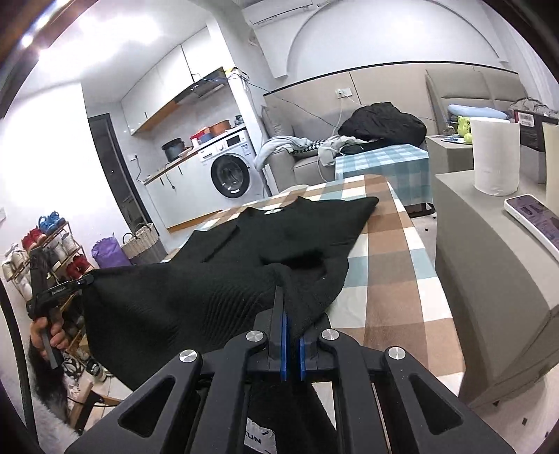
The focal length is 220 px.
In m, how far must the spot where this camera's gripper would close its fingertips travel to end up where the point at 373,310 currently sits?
0.142

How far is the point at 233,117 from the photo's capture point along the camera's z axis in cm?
235.5

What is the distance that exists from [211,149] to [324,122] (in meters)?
1.408

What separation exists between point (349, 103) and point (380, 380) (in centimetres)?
285.9

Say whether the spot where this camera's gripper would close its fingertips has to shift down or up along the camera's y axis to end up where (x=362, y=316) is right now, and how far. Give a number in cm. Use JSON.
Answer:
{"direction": "down", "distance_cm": 5.1}

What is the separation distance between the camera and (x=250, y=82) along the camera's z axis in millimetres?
2080

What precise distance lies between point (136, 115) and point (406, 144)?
359.6 cm

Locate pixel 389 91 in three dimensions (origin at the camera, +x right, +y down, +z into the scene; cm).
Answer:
(131.4, -189.9, 201.3)

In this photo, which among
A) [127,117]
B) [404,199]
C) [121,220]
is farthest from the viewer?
[127,117]

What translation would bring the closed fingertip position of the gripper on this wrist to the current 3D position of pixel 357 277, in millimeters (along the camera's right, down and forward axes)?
(96, 15, 149)

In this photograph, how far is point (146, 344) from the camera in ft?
0.574

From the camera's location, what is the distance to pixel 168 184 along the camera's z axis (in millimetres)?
2669

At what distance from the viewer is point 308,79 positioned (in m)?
2.127

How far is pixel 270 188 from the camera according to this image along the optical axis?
87.02 inches

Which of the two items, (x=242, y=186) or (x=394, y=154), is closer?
(x=394, y=154)

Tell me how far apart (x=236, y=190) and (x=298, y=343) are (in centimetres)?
245.1

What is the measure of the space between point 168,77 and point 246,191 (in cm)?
206.2

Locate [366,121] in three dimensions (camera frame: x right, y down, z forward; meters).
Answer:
(0.736, -1.087, 1.657)

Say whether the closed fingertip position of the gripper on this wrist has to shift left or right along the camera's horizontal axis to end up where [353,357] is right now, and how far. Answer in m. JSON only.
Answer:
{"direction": "right", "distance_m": 0.023}

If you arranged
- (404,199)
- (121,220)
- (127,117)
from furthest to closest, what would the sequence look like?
(127,117), (121,220), (404,199)

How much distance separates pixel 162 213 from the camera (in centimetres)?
296.4

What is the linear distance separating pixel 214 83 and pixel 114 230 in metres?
2.151

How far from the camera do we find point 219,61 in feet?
5.802

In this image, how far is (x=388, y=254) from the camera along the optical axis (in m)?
0.294

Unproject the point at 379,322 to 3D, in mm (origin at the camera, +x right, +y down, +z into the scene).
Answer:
(101, 90, 204)

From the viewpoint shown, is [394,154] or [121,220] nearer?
[394,154]

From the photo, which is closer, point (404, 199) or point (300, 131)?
point (404, 199)
